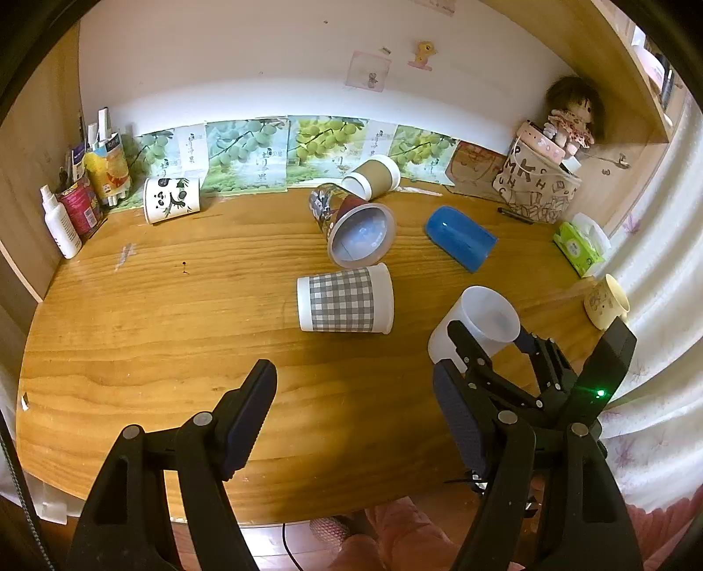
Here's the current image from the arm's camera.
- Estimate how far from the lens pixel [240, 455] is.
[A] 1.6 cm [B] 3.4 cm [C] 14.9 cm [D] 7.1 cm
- D
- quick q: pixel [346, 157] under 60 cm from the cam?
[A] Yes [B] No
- A
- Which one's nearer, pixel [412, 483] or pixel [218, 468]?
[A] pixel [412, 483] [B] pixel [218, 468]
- B
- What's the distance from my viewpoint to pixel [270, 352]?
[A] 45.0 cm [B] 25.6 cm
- B
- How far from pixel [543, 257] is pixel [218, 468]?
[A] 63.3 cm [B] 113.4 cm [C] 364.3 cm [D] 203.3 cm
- A
